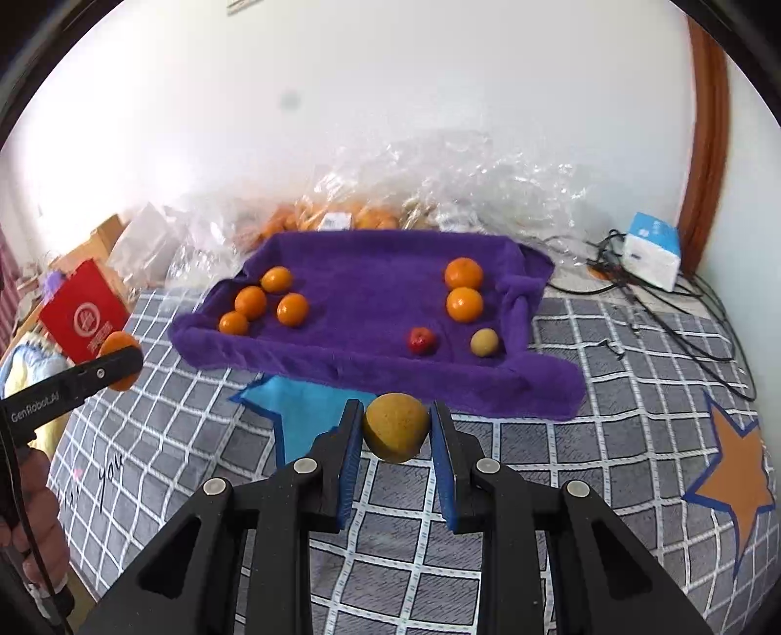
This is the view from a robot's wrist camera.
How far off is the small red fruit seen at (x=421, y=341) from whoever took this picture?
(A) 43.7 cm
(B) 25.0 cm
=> B
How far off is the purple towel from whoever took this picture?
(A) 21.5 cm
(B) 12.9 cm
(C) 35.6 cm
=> C
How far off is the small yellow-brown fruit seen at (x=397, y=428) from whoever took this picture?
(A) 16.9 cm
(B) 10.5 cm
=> B
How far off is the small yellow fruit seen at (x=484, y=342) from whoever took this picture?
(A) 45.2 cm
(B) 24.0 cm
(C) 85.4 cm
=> B
